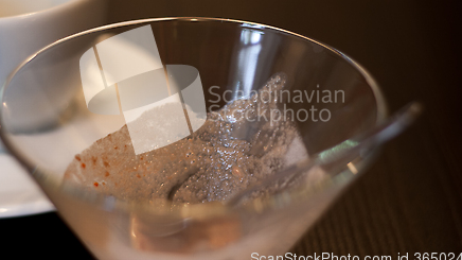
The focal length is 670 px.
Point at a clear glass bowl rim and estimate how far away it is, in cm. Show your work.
Pixel: (188, 208)
Opposite edges: (0, 138), (385, 116)
Apparent span = sqrt((385 - 0)^2 + (138 - 116)^2) = 386 px
Actual span ≈ 9.8 cm
Distance from the camera = focal length * actual span / apparent span = 670 * 9.8 / 386 = 17.0 cm
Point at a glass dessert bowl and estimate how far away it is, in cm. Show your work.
Pixel: (189, 136)
Opposite edges: (1, 136), (373, 142)
Apparent span = sqrt((373 - 1)^2 + (142 - 136)^2) = 372 px
Actual span ≈ 12.5 cm
Distance from the camera = focal length * actual span / apparent span = 670 * 12.5 / 372 = 22.5 cm
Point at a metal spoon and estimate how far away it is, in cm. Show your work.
Pixel: (342, 151)
Opposite edges: (226, 204), (421, 110)
Apparent span = sqrt((421 - 226)^2 + (204 - 110)^2) = 216 px
Actual span ≈ 5.9 cm
Distance from the camera = focal length * actual span / apparent span = 670 * 5.9 / 216 = 18.3 cm
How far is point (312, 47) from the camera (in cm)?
22.2
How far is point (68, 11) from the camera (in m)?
0.266
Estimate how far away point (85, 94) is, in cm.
23.6
